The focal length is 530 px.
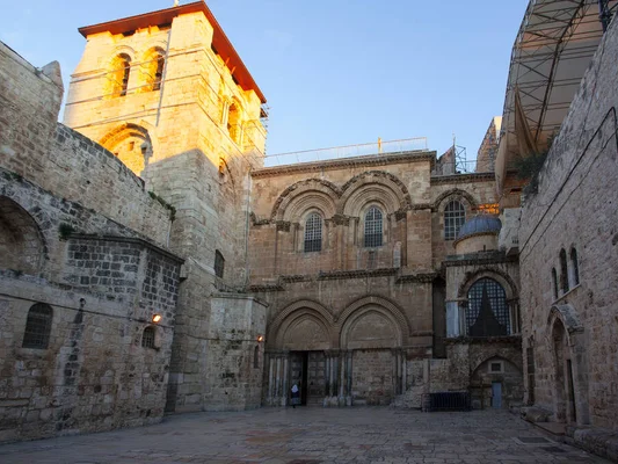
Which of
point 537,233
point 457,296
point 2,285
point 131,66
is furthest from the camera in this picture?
point 131,66

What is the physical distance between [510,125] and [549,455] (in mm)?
14125

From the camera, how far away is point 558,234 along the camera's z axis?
12.7 metres

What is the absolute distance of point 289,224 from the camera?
2467cm

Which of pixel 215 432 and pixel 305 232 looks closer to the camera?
pixel 215 432

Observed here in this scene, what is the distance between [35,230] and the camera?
1187 centimetres

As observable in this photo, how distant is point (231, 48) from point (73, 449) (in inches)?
800

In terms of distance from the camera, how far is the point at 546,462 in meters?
7.95

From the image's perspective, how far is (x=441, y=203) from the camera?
23454 mm

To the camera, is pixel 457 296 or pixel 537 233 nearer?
pixel 537 233

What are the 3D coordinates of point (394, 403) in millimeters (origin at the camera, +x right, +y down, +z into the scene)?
(3178, 6336, 19658)

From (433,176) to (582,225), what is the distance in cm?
1321

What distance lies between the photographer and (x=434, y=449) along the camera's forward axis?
9223 mm

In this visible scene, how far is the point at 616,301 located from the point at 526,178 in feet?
38.8

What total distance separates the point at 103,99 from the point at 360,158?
11.9 meters

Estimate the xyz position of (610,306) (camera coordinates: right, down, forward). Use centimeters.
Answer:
(520, 129, 917)

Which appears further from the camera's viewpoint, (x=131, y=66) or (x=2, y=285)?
(x=131, y=66)

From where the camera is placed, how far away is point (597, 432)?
894cm

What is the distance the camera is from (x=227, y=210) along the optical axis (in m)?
23.7

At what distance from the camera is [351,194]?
24261mm

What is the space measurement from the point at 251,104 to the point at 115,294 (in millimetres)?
17367

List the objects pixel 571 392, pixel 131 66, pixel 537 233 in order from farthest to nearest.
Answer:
pixel 131 66 > pixel 537 233 > pixel 571 392

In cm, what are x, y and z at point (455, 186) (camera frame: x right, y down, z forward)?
(648, -203, 2357)
